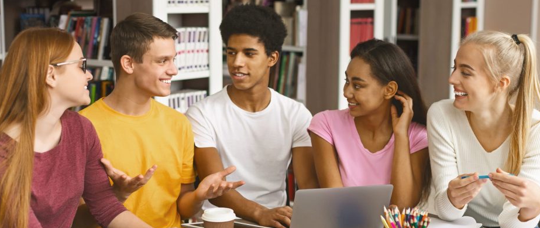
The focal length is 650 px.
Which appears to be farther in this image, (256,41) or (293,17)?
(293,17)

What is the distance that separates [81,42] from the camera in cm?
407

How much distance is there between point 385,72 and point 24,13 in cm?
326

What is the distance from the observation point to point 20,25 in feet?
15.0

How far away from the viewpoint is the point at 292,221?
5.35 feet

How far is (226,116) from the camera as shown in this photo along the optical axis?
93.8 inches

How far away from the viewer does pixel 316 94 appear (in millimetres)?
4668

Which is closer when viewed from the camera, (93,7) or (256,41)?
(256,41)

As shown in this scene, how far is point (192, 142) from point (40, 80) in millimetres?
701

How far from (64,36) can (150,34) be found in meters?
0.45

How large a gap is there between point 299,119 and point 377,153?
1.21ft

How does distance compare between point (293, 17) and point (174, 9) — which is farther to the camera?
point (293, 17)

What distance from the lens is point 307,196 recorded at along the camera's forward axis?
5.24 ft

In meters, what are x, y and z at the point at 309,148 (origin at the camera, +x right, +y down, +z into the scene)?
(0.15, 0.13, 2.41)

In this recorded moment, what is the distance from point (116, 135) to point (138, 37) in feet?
1.05

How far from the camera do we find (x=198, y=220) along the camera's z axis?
299cm

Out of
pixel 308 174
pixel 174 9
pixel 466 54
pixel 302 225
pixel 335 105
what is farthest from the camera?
pixel 335 105

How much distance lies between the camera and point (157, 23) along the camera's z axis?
2109mm

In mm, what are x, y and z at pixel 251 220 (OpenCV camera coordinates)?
(-56, 319, 1946)

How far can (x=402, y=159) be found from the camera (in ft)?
6.92

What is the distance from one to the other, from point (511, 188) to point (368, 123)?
0.61m

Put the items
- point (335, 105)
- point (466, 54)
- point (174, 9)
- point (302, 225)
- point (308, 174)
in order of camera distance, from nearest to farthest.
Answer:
point (302, 225), point (466, 54), point (308, 174), point (174, 9), point (335, 105)

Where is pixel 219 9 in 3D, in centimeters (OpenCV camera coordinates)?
(-29, -60, 373)
